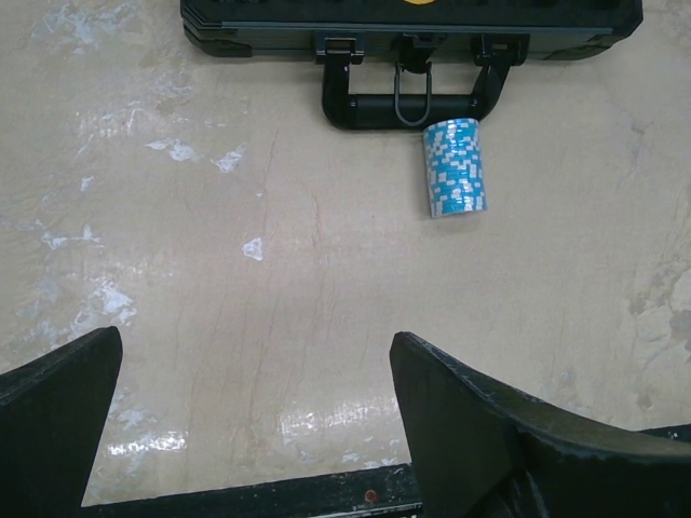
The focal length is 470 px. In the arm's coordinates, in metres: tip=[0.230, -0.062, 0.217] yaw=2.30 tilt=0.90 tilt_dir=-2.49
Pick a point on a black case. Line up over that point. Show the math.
Black case: at (496, 32)
Where the gripper would land: (239, 308)
Gap right in the image ≈ 0.177 m
Gap up in the image ≈ 0.198 m
Image right, in the arm's axes = (cos(yaw), sin(yaw)) = (cos(2.30), sin(2.30)) = (-0.666, 0.746)
Image up, in the arm's axes = (-sin(yaw), cos(yaw)) = (-0.746, -0.666)
Move = gap right × image right + gap up × image up = 0.177 × (-0.666, 0.746) + 0.198 × (-0.746, -0.666) = (-0.266, 0.000) m
Goal = tip + move = (0.230, -0.062) + (-0.266, 0.000) = (-0.036, -0.062) m
Distance to move = √((-0.266)² + 0.000²) = 0.266 m
Already lined up (within 0.02 m)? 0.266 ≥ 0.02, so no
